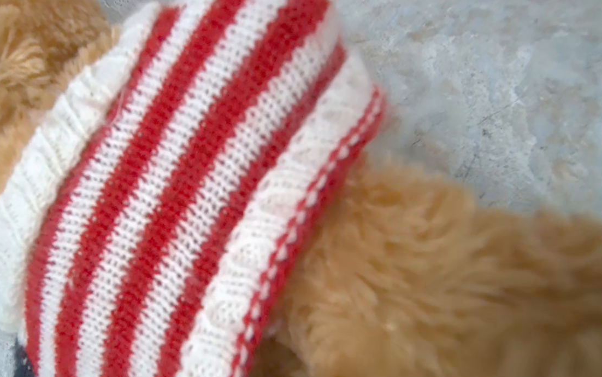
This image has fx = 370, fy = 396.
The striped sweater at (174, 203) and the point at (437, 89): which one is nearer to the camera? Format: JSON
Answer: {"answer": "striped sweater at (174, 203)"}
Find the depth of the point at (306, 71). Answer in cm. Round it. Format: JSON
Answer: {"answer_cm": 9}
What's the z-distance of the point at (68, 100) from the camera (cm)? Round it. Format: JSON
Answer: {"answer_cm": 8}
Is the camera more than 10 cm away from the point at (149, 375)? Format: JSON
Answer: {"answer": false}
